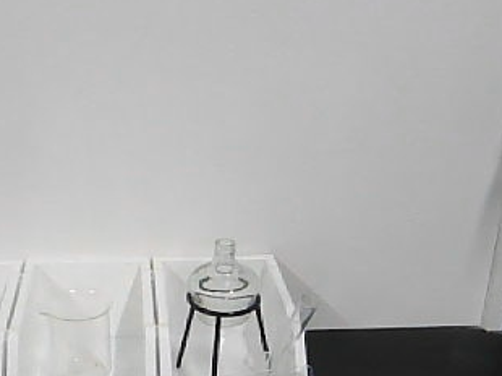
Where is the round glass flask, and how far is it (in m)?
(224, 294), 0.893 m
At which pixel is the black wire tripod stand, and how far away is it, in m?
(219, 313), 0.865 m
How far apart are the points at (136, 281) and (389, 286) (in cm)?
32.9
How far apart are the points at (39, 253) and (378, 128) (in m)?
0.438
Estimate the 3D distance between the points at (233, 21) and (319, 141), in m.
0.174
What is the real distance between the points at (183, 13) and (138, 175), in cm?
19.4
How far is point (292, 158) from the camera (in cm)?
95.7
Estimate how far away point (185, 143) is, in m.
0.945
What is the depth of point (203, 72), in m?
0.914
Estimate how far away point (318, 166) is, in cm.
96.3
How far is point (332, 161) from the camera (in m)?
0.960
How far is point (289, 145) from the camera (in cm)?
94.7
